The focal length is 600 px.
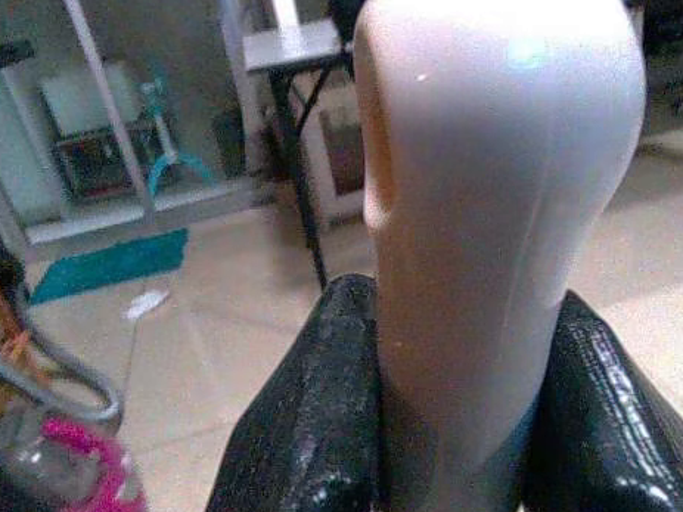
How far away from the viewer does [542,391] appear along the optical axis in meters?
0.067

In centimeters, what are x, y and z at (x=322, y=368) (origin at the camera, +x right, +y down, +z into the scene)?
(-0.2, 1.2, 6.6)

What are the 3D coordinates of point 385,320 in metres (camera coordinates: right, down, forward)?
(0.005, 0.007, 0.063)

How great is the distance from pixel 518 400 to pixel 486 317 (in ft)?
0.042

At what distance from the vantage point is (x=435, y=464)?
68 millimetres

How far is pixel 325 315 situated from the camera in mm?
74

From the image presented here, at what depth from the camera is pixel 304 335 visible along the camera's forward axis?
0.238ft

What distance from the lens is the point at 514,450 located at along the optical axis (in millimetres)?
68

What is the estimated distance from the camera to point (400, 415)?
0.220ft

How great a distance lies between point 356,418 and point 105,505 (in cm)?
106.4

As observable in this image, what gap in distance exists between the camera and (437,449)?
0.219 ft

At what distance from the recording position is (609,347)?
66 millimetres

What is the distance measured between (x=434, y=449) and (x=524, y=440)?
0.42 inches

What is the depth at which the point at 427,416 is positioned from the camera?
65 millimetres

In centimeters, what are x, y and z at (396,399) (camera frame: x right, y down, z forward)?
(0.6, 1.6, 6.7)
